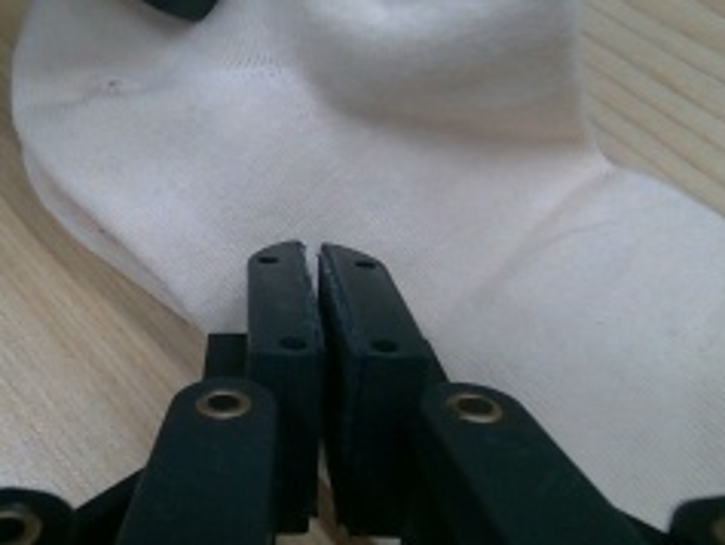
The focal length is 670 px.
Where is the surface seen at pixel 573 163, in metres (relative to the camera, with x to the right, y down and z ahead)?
(0.033, -0.017, 0.111)

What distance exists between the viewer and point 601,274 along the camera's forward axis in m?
0.104

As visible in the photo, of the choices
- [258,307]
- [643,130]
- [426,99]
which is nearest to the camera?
[258,307]

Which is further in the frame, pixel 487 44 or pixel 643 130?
pixel 643 130

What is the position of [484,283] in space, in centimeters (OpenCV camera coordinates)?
(1.8, 0.2, 10.3)

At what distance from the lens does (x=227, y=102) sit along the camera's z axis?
104 mm

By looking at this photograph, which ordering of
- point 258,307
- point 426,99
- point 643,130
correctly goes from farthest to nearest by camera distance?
point 643,130
point 426,99
point 258,307

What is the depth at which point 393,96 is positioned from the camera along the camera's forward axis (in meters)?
0.101

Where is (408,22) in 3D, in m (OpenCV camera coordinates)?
(0.006, -0.035, 0.096)

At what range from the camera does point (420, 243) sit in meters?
0.105

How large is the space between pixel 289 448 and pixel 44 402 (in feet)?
0.178

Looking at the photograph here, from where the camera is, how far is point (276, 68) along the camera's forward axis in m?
0.103

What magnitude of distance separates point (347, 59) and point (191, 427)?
61 mm

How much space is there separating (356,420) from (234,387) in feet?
0.046

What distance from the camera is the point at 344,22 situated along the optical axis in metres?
0.098

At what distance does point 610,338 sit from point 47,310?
0.091 m

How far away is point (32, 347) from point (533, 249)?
8.4cm

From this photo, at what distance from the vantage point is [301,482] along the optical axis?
0.073 meters

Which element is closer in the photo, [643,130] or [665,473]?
[665,473]

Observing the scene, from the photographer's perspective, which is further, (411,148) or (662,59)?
(662,59)

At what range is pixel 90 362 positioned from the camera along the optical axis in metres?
0.108

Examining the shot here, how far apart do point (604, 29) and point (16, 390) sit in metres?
0.144

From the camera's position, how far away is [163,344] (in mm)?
106
